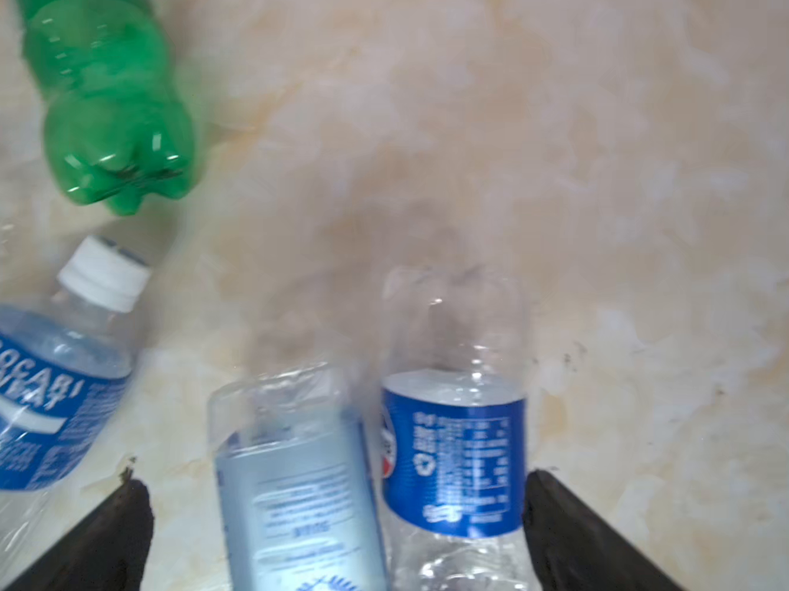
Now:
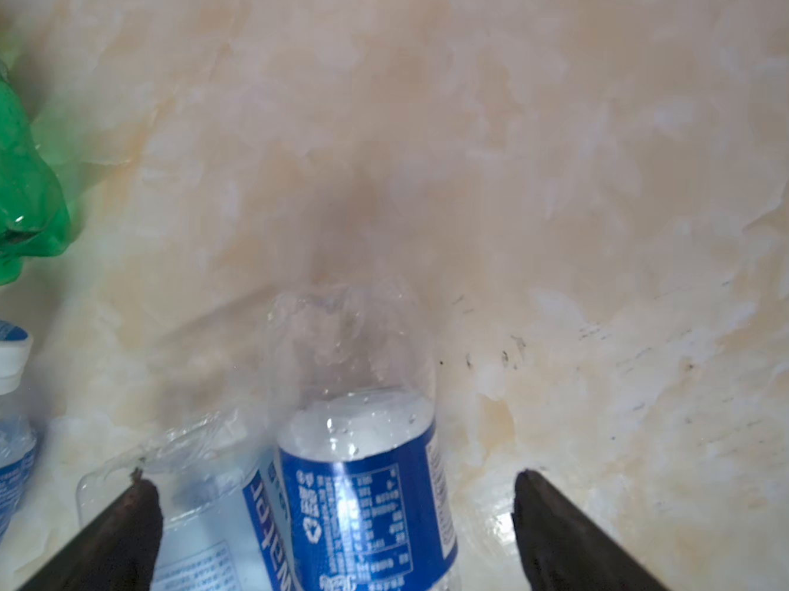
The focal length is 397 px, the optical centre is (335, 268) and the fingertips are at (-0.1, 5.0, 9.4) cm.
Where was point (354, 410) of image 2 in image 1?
[471, 370]
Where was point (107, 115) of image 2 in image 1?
[237, 85]
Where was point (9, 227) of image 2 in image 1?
[164, 162]
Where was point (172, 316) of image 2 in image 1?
[273, 274]
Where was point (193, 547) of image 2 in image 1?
[316, 465]
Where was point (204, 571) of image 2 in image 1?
[326, 486]
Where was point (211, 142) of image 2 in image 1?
[330, 127]
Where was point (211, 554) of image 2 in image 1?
[333, 472]
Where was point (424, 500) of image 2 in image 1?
[519, 455]
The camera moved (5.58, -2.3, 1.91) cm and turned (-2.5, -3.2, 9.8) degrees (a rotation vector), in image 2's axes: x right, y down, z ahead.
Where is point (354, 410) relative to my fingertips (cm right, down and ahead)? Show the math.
Match in image 1: (471, 370)
Lens distortion: small
With the camera's turn undone = (471, 370) rotated by (2.5, 3.2, -9.8) degrees = (509, 327)
Shift in x = 509 - 354 = 155 px
Pixels from centre = 509 - 335 = 174 px
Depth = (focal length * move right - pixels from centre * move ahead) / shift = (397 * 5.58 - 174 * 1.91) / 155 = (2215.26 - 332.34) / 155 = 1882.92 / 155 = 12.1 cm
Right of the camera ~ 0.6 cm
Down from the camera ~ 4.1 cm
Offset = (right, down, depth) - fingertips = (0.6, 4.1, 12.1) - (-0.1, 5.0, 9.4) = (0.7, -0.9, 2.7) cm
Would closing now pinch that exact spot? no
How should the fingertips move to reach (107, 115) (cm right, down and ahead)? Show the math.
Match in image 1: (237, 85)
Lens distortion: small
With the camera's turn undone = (237, 85) rotated by (2.5, 3.2, -9.8) degrees = (227, 84)
Shift in x = 227 - 107 = 120 px
Pixels from centre = 227 - 335 = -108 px
Depth = (focal length * move right - pixels from centre * move ahead) / shift = (397 * 5.58 - (-108) * 1.91) / 120 = (2215.26 - (-206.28)) / 120 = 2421.54 / 120 = 20.2 cm
Right of the camera ~ -11.6 cm
Down from the camera ~ -7.3 cm
Offset = (right, down, depth) - fingertips = (-11.6, -7.3, 20.2) - (-0.1, 5.0, 9.4) = (-11.5, -12.3, 10.8) cm
Would closing now pinch that exact spot? no
